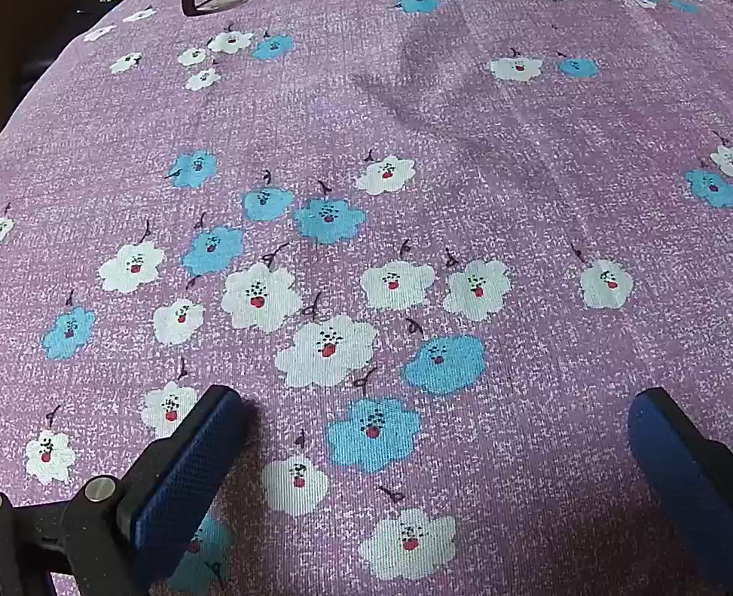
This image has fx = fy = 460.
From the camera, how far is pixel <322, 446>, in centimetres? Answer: Approx. 11 cm
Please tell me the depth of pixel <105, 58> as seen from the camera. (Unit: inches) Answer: Approx. 9 in
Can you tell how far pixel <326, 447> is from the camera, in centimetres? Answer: Approx. 11 cm
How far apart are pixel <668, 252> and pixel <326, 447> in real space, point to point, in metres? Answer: Approx. 0.12 m
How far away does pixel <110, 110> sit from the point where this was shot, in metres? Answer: Approx. 0.21 m
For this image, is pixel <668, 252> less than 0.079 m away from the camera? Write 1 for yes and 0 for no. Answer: 0
